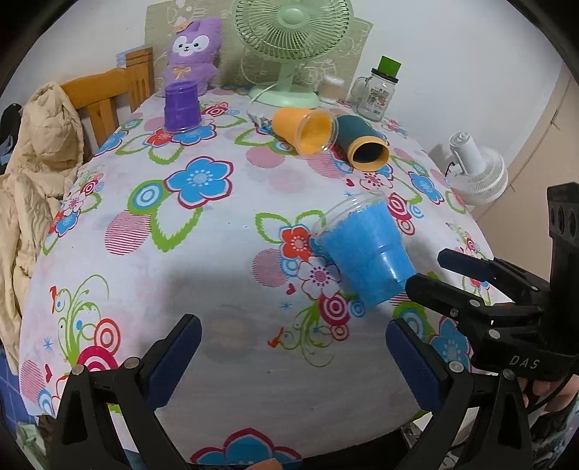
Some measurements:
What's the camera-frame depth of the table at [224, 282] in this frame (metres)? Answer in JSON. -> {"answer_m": 0.178}
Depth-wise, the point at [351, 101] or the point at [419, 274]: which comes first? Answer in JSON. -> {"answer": "point at [419, 274]"}
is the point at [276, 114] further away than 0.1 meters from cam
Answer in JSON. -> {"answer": true}
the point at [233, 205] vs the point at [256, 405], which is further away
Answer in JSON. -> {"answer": "point at [233, 205]"}
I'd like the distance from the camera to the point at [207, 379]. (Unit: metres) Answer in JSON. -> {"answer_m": 0.133}
